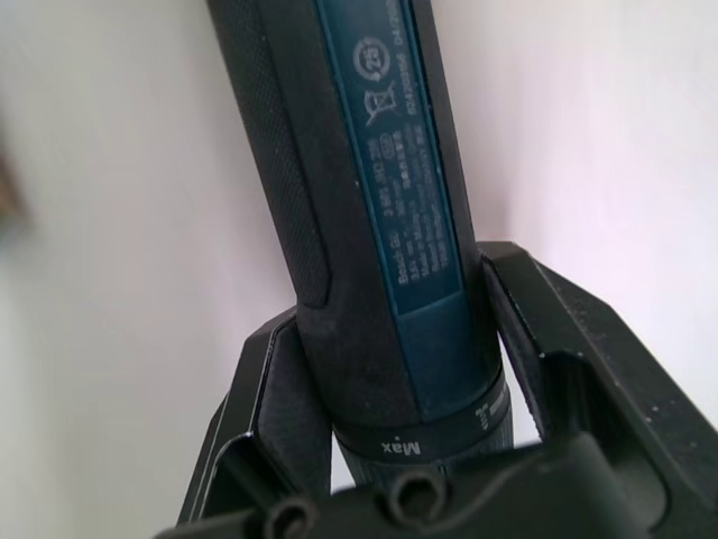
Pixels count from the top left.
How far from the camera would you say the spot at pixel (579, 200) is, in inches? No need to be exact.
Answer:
4
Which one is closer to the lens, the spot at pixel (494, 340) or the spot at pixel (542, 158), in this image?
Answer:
spot at pixel (494, 340)
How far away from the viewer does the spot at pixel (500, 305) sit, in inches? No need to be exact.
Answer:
3
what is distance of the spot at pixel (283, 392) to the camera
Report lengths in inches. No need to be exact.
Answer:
3
